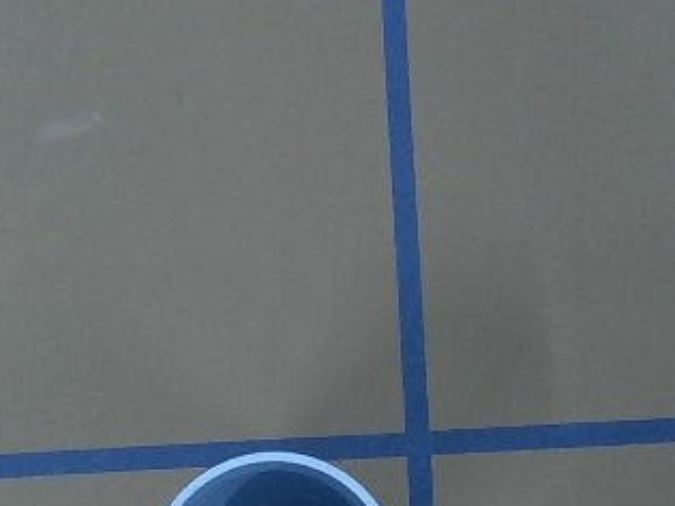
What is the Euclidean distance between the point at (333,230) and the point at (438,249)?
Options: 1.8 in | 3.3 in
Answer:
1.8 in
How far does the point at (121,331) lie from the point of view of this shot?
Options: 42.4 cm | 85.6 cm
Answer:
42.4 cm
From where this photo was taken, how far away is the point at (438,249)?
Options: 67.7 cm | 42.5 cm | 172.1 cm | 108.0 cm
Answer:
42.5 cm
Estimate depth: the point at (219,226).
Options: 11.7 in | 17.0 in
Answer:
17.0 in
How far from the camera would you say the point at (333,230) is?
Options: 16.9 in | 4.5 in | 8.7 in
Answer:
16.9 in
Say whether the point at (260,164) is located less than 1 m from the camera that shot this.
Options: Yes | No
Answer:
Yes
